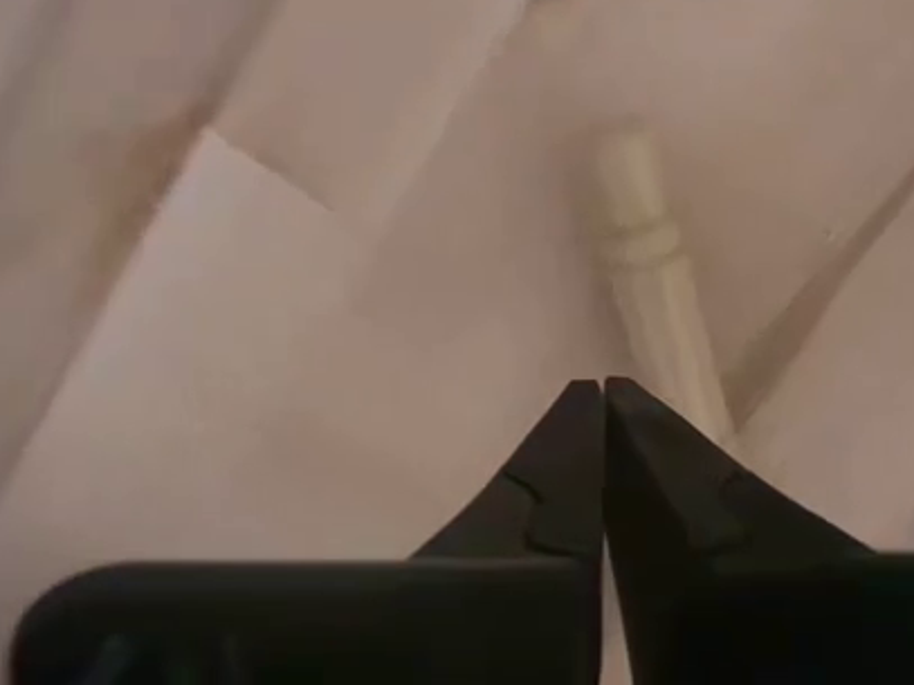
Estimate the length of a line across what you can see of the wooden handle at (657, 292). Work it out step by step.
Real size ≈ 1.6 cm
Opposite edges: (618, 303), (692, 283)
Size in pixels = √((692 − 618)² + (303 − 283)²) = 77 px
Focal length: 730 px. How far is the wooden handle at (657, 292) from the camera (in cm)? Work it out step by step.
Distance from the camera = focal length × real size / size in pixels = 730 × 1.6 / 77 = 15.2 cm
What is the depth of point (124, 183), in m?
0.164
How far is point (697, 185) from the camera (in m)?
0.159
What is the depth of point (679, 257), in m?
0.155
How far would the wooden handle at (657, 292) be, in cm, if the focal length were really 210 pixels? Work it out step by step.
Distance from the camera = focal length × real size / size in pixels = 210 × 1.6 / 77 = 4.4 cm
